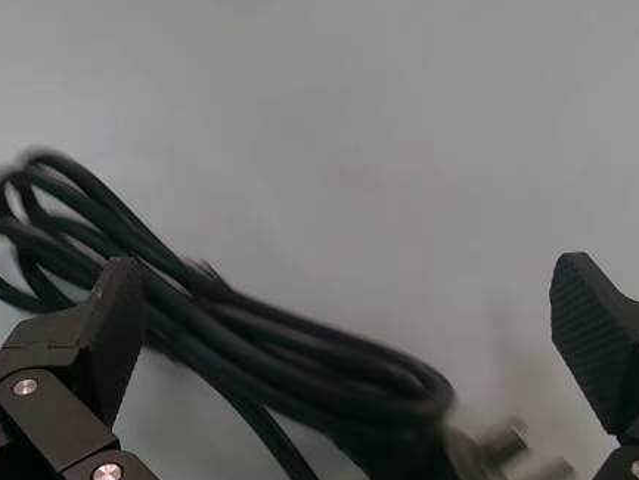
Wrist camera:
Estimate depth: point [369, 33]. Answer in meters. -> Close to 0.275 meters.
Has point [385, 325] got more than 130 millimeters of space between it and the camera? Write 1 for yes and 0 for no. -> 1
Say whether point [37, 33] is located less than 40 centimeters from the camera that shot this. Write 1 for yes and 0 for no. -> 1
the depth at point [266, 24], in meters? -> Roughly 0.283 meters from the viewpoint.
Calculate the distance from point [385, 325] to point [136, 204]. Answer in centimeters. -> Best guess: 11.0 centimeters.
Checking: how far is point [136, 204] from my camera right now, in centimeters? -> Looks like 25.5 centimeters.
